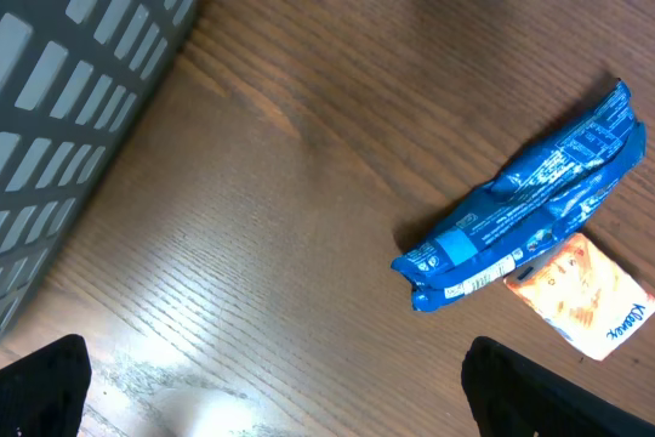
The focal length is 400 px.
Please estimate how far the orange packet lies ahead of the gripper tips along its pointing axis.

Approx. 13.4 centimeters.

Relative to the gripper, how far over to the left or right is the orange packet?

19.2 centimeters to the right.

